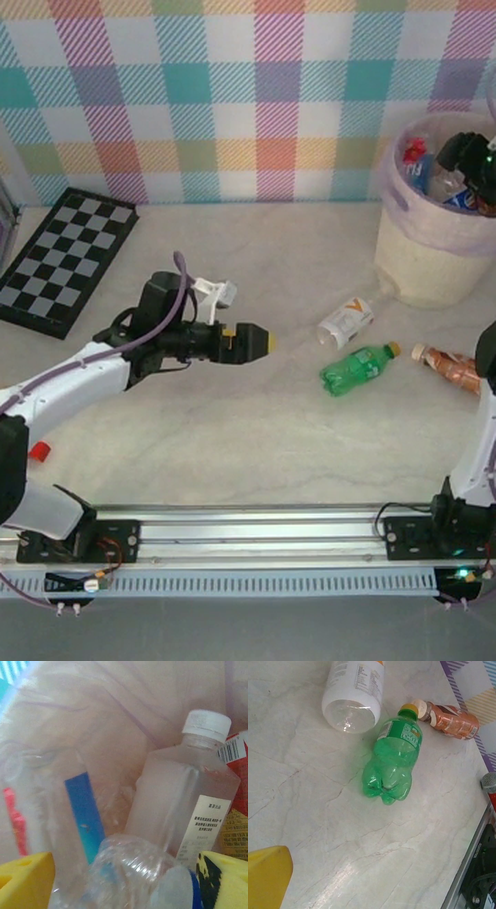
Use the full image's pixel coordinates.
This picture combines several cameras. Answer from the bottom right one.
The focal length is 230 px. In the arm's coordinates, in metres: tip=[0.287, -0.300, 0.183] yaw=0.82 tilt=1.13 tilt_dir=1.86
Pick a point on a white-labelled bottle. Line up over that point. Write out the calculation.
White-labelled bottle: pixel (353, 683)
Going straight down, the gripper lands at: (266, 868)
Offset right in the image ≈ 0.019 m
Offset up in the image ≈ 0.178 m
Image right, in the arm's axes = (cos(yaw), sin(yaw)) = (cos(0.82), sin(0.82)) = (0.682, 0.731)
Image up, in the arm's axes = (-sin(yaw), cos(yaw)) = (-0.731, 0.682)
Move = offset right × image right + offset up × image up = 0.019 × (0.682, 0.731) + 0.178 × (-0.731, 0.682) = (-0.117, 0.135) m
Target = tip + move = (0.287, -0.300) + (-0.117, 0.135) = (0.170, -0.165) m
Distance to move = √((-0.117)² + 0.135²) = 0.179 m
Lined up to begin with (within 0.02 m)? 0.179 ≥ 0.02, so no
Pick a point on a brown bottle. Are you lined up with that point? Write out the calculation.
Brown bottle: pixel (453, 719)
Going straight down, the gripper lands at: (266, 868)
Offset right in the image ≈ 0.246 m
Offset up in the image ≈ 0.265 m
Image right, in the arm's axes = (cos(yaw), sin(yaw)) = (cos(0.82), sin(0.82)) = (0.682, 0.731)
Image up, in the arm's axes = (-sin(yaw), cos(yaw)) = (-0.731, 0.682)
Move = offset right × image right + offset up × image up = 0.246 × (0.682, 0.731) + 0.265 × (-0.731, 0.682) = (-0.026, 0.361) m
Target = tip + move = (0.287, -0.300) + (-0.026, 0.361) = (0.261, 0.061) m
Distance to move = √((-0.026)² + 0.361²) = 0.362 m
Lined up (within 0.02 m)? 0.362 ≥ 0.02, so no
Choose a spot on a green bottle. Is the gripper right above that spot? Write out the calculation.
Green bottle: pixel (393, 760)
Going straight down, the gripper lands at: (266, 868)
Offset right in the image ≈ 0.092 m
Offset up in the image ≈ 0.120 m
Image right, in the arm's axes = (cos(yaw), sin(yaw)) = (cos(0.82), sin(0.82)) = (0.682, 0.731)
Image up, in the arm's axes = (-sin(yaw), cos(yaw)) = (-0.731, 0.682)
Move = offset right × image right + offset up × image up = 0.092 × (0.682, 0.731) + 0.120 × (-0.731, 0.682) = (-0.025, 0.149) m
Target = tip + move = (0.287, -0.300) + (-0.025, 0.149) = (0.262, -0.151) m
Distance to move = √((-0.025)² + 0.149²) = 0.151 m
Lined up (within 0.02 m)? 0.151 ≥ 0.02, so no
